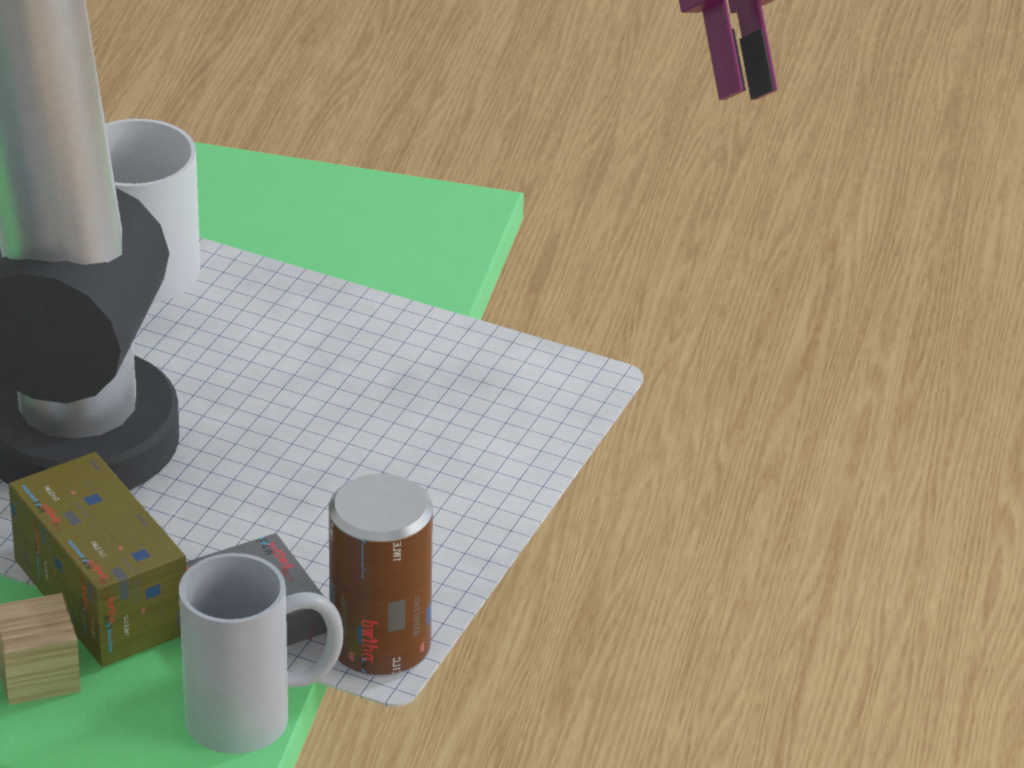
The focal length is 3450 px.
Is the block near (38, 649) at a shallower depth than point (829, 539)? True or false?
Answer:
True.
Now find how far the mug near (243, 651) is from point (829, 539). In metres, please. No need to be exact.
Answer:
1.6
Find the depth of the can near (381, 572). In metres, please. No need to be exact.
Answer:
2.2
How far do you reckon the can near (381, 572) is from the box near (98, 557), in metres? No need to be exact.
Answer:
0.2
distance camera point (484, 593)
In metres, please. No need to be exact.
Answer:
2.3
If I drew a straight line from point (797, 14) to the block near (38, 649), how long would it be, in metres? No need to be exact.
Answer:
2.4
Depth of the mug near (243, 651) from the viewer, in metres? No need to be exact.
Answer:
2.1
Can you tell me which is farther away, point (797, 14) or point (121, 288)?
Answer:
point (797, 14)
